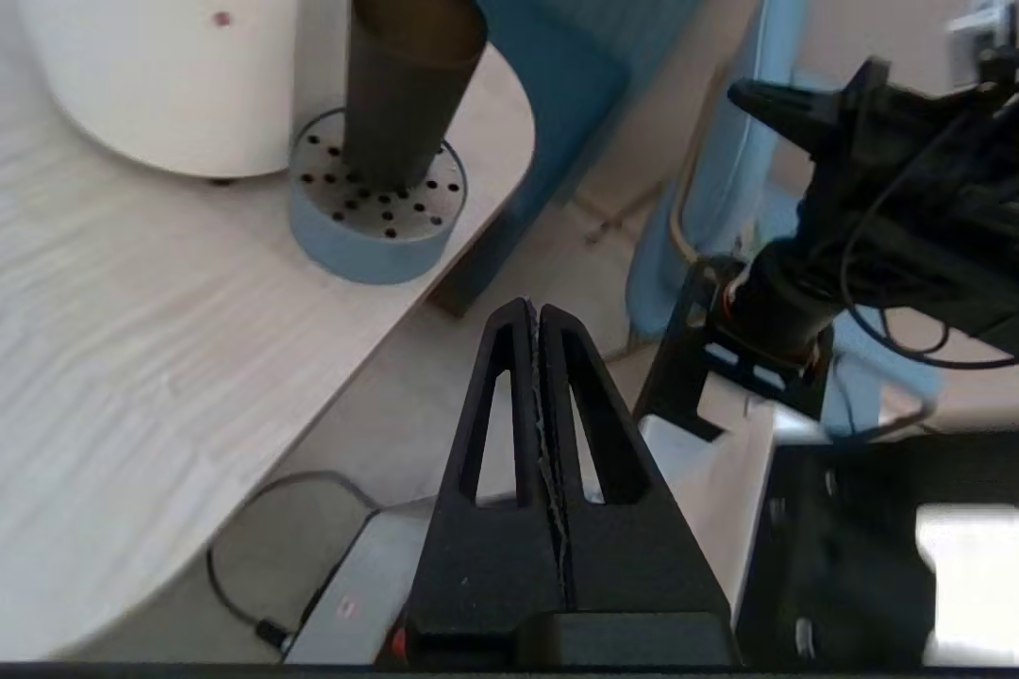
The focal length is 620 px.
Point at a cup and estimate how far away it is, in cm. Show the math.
Position in the image: (409, 84)
Endpoints: (347, 89), (462, 97)
Apparent size = √((462 − 347)² + (97 − 89)²) = 115 px
Actual size ≈ 6.3 cm
Depth = focal length × actual size / apparent size = 620 × 6.3 / 115 = 34.0 cm
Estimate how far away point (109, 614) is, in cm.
29.1
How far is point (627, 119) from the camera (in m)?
1.370
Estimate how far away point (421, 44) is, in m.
0.358
